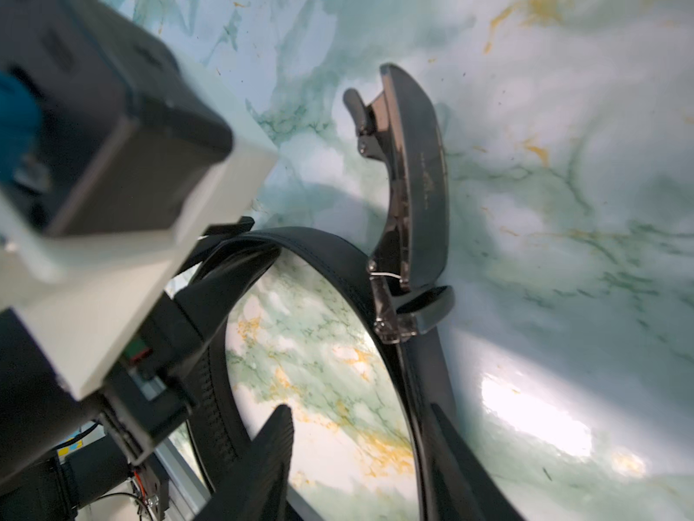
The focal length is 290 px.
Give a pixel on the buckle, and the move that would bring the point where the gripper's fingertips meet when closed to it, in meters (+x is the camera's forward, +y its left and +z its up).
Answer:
(422, 180), offset (-0.007, -0.023, 0.072)

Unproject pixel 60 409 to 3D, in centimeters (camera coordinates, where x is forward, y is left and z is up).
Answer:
(10.1, 9.8, -4.7)

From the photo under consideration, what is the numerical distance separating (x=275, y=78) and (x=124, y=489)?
50.7 cm

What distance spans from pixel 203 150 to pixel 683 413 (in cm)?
14.9

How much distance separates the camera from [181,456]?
0.983 ft

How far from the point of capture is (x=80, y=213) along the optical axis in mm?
54

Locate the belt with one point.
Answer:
(322, 253)

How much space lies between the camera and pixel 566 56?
0.092 metres

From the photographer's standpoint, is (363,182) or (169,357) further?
(363,182)

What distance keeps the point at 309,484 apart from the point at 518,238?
0.185 metres

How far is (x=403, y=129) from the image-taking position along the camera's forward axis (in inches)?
3.41

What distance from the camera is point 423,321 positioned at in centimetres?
9.8

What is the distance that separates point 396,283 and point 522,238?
0.049m

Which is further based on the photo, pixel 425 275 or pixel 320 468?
pixel 320 468

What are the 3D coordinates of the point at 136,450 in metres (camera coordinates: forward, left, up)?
(0.109, 0.078, -0.065)

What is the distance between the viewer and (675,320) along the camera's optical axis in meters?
0.086

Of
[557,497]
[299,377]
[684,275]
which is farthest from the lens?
[299,377]

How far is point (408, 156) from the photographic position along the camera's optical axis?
86 millimetres

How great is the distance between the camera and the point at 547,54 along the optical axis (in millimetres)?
95
